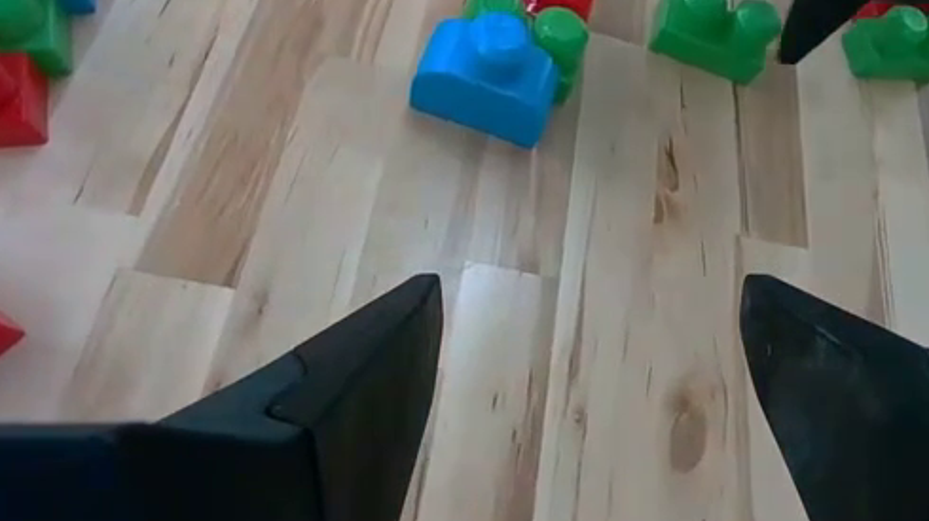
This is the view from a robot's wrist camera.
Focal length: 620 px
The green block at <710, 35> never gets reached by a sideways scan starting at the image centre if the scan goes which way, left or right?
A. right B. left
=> B
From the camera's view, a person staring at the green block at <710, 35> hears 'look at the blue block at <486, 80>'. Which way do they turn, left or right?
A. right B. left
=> B
